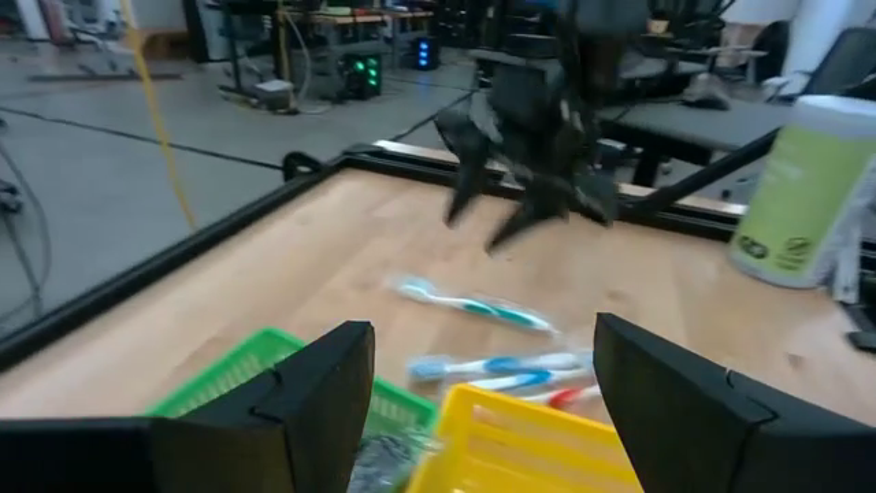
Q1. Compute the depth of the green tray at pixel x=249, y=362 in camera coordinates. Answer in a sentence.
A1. It's roughly 31.5 centimeters from the lens.

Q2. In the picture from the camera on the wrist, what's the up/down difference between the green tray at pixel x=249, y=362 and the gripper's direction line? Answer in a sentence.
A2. That's 12.7 centimeters down, gripper frame.

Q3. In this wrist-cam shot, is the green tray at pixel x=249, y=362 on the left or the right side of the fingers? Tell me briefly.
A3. Left, that's it.

